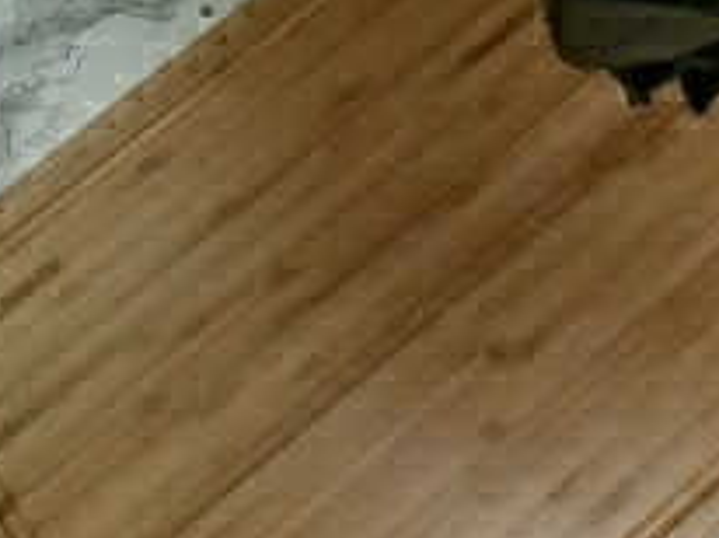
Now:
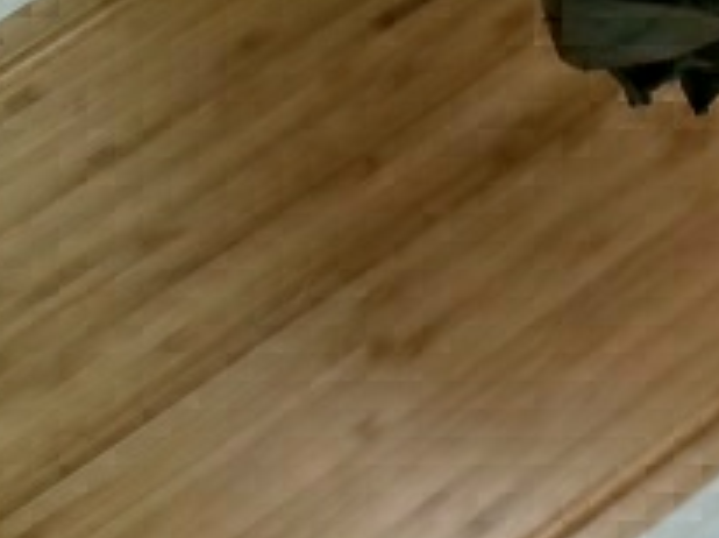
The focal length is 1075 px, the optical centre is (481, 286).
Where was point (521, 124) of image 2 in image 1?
[607, 134]
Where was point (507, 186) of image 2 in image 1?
[600, 193]
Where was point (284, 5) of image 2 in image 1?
[378, 51]
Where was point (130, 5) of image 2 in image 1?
[241, 66]
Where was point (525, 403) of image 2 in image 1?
[639, 391]
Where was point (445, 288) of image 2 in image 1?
[552, 292]
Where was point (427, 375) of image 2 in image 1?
[545, 374]
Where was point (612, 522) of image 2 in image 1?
out of view
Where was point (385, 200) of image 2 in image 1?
[489, 218]
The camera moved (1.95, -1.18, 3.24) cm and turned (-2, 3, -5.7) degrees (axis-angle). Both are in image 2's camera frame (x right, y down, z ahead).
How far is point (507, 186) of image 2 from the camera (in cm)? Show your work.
Same point in image 1: (600, 193)
Lens distortion: small
Without the rotation = (600, 193) rotated by (2, -3, 5.7) degrees = (554, 165)
Shift in x = 554 - 507 = 47 px
Pixels from centre = 554 - 481 = 73 px
Depth = (focal length · move right - pixels from centre · move ahead) / shift = (1075 · 1.95 - 73 · 3.24) / 47 = (2096.25 - 236.52) / 47 = 1859.73 / 47 = 39.6 cm
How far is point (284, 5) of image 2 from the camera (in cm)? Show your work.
Same point in image 1: (378, 51)
Lens distortion: small
Without the rotation = (378, 51) rotated by (2, -3, 5.7) degrees = (346, -2)
Shift in x = 346 - 284 = 62 px
Pixels from centre = 346 - 481 = -135 px
Depth = (focal length · move right - pixels from centre · move ahead) / shift = (1075 · 1.95 - (-135) · 3.24) / 62 = (2096.25 - (-437.4)) / 62 = 2533.65 / 62 = 40.9 cm
